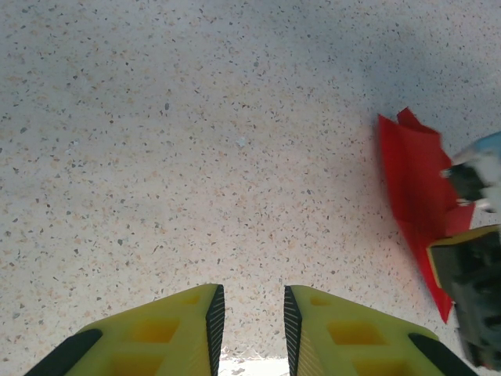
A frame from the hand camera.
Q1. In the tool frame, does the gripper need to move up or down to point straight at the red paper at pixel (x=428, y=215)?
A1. down

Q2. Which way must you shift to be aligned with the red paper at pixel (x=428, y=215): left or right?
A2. right

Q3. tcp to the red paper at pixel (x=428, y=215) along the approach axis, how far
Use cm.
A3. around 18.6 centimeters

